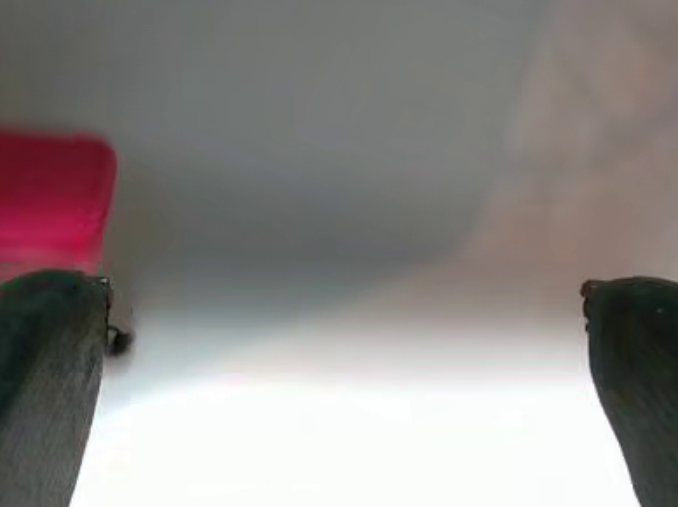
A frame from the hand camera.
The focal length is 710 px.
closest between the point at (46,469) and the point at (192,333) = The point at (46,469)
distance the point at (164,290) to the point at (232,485) = 4.2 inches
the point at (25,389) vs the point at (232,485) farther = The point at (232,485)
